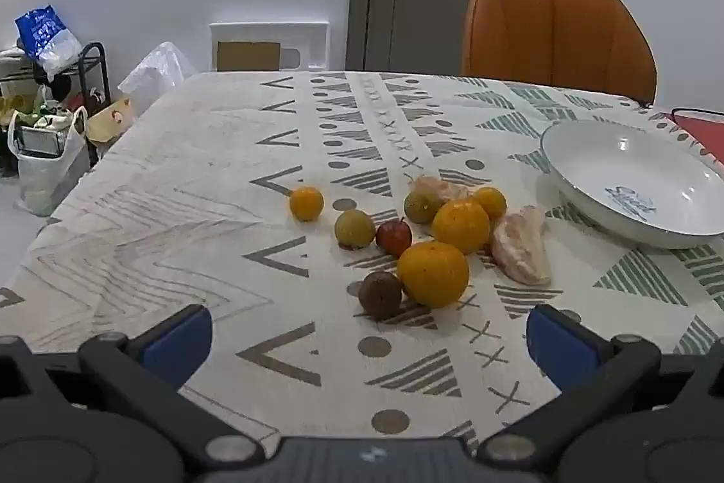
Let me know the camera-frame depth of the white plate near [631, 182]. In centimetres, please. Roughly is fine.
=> 43 centimetres
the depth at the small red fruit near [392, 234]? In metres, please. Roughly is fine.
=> 0.32 metres
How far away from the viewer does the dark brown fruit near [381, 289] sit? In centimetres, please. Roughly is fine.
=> 27 centimetres
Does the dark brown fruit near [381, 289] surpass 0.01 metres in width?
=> yes
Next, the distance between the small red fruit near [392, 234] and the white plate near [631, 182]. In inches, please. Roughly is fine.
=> 11 inches
